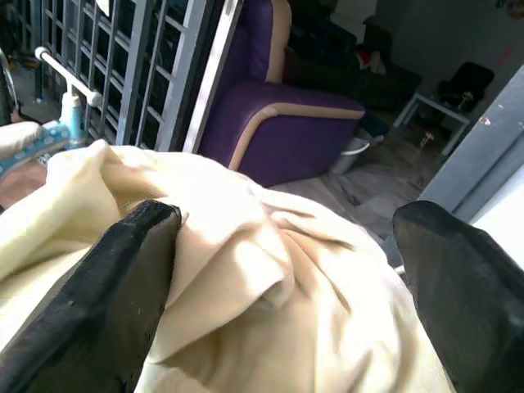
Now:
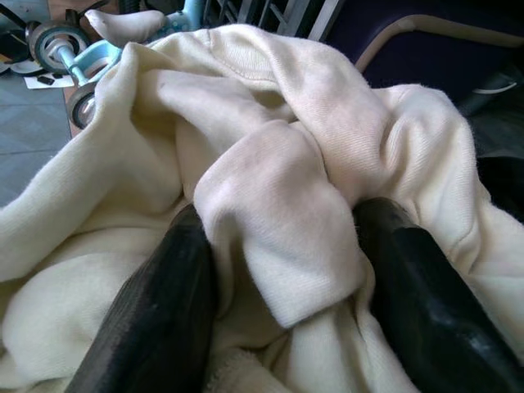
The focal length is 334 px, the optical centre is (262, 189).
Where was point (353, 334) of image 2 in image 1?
out of view
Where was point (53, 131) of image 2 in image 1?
out of view
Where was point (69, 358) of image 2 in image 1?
out of view
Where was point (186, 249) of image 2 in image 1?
on the gripper
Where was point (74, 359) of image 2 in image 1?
out of view
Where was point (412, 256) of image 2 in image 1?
on the gripper
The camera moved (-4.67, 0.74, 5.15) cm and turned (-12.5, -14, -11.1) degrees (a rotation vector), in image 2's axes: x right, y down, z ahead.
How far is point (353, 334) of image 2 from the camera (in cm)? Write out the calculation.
Match in image 1: out of view, so can't triangulate
Depth by eye ≈ 6.7 cm
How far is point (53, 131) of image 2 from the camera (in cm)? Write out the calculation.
Match in image 1: out of view, so can't triangulate
Depth by eye ≈ 88.2 cm
